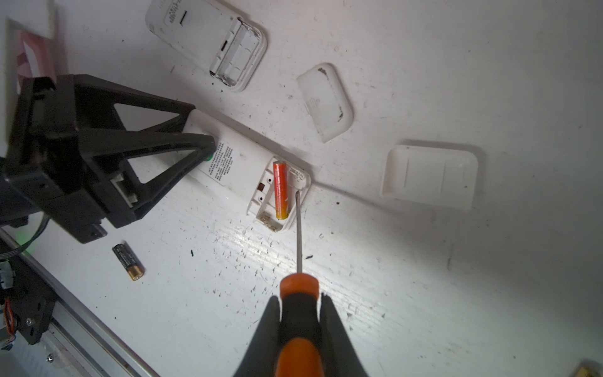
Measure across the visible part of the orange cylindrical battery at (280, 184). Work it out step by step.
Physical size ~ 4.3 cm
Opposite edges: (280, 160), (281, 219)
Size in pixels = sqrt((281 - 280)**2 + (219 - 160)**2) = 59 px
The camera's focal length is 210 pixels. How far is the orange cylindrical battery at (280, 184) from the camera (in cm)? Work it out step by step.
Distance from the camera = focal length * physical size / size in pixels = 210 * 4.3 / 59 = 15.3 cm
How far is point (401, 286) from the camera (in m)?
0.153
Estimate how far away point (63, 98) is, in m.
0.137
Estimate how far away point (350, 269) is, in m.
0.163
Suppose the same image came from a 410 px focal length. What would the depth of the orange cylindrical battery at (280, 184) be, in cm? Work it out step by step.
Distance from the camera = focal length * physical size / size in pixels = 410 * 4.3 / 59 = 29.9 cm
